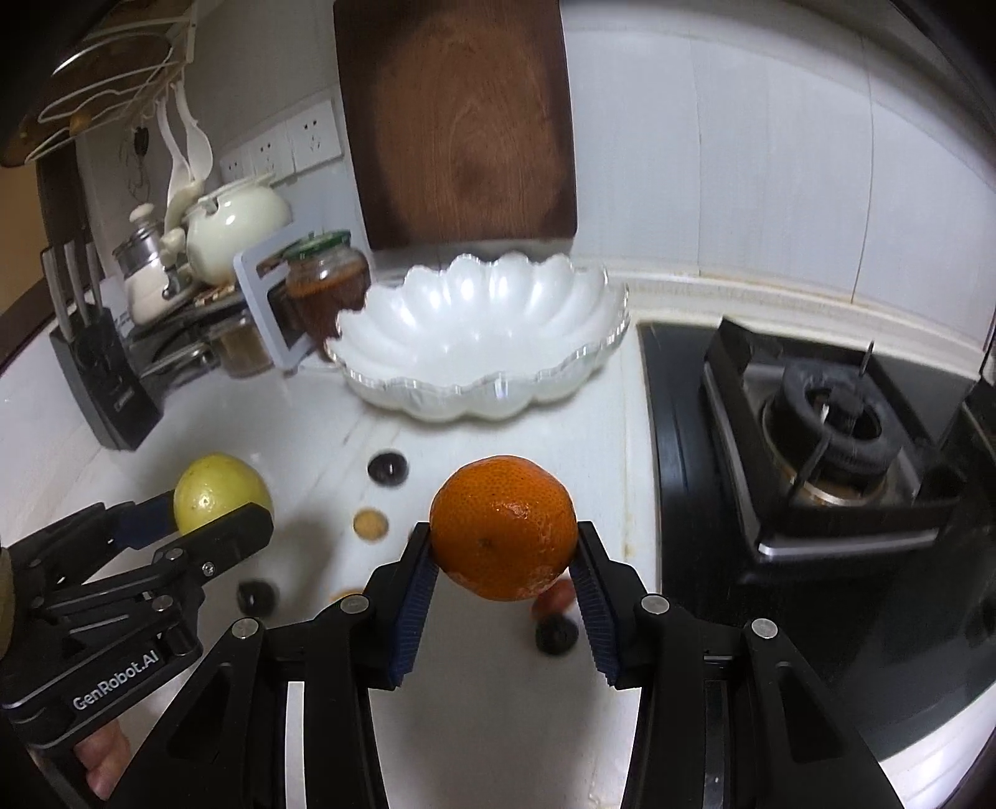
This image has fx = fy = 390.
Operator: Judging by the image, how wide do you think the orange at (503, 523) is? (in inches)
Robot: 1.7
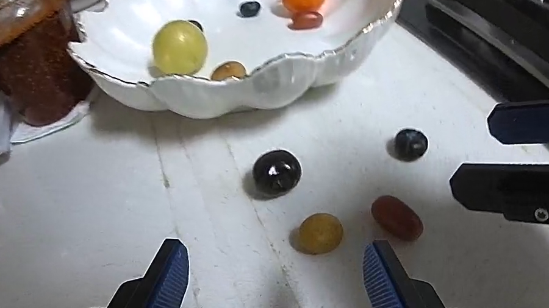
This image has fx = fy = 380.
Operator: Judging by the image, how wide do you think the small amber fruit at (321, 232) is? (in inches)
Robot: 0.9
